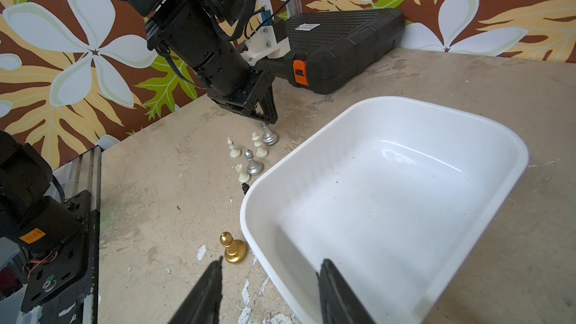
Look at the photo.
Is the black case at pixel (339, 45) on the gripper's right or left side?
right
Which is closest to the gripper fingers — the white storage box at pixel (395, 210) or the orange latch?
white storage box
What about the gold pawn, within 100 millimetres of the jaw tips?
No.
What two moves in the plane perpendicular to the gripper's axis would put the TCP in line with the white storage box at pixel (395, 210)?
Right 136 millimetres; down 72 millimetres.
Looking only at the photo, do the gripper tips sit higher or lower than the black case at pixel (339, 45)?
Lower.
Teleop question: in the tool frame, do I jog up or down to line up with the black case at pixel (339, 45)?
Up.
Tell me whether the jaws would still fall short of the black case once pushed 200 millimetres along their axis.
Yes.
